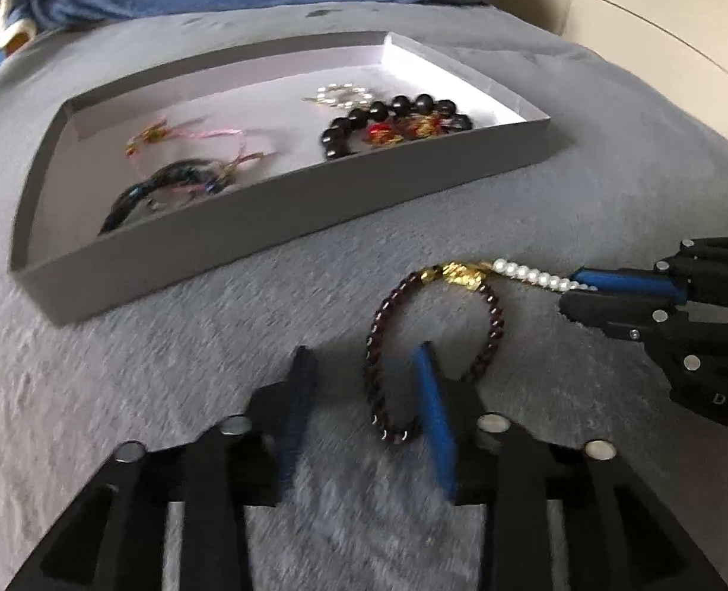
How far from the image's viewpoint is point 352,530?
0.090 metres

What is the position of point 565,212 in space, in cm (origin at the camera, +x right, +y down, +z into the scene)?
(11.9, -4.7, 18.8)

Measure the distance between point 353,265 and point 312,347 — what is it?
0.135ft

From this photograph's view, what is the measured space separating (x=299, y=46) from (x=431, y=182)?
18.8cm

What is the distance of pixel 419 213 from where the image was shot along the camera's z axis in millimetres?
172

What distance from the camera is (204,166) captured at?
0.181 metres

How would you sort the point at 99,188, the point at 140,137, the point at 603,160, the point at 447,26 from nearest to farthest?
the point at 99,188, the point at 140,137, the point at 603,160, the point at 447,26

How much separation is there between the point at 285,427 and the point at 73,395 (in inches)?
3.56

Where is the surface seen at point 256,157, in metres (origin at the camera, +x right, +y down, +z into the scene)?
(-0.060, -0.076, 0.187)

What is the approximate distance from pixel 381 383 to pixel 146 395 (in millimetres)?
81

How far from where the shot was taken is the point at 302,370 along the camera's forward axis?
105 millimetres

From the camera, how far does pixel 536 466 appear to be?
6.3 cm

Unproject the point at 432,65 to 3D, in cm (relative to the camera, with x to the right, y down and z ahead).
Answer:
(5.7, -18.9, 25.5)

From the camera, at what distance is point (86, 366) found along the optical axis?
0.108 m

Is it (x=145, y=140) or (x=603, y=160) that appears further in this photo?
(x=603, y=160)

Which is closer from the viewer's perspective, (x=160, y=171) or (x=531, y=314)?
(x=531, y=314)

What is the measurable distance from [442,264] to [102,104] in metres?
0.262

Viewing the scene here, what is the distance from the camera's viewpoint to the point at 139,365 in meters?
0.112

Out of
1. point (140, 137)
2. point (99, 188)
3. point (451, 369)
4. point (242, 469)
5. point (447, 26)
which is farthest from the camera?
point (447, 26)

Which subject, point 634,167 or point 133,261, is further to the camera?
point 634,167

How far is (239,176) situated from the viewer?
0.582 feet

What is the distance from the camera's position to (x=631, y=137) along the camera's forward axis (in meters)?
0.290

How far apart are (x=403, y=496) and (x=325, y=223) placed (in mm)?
112
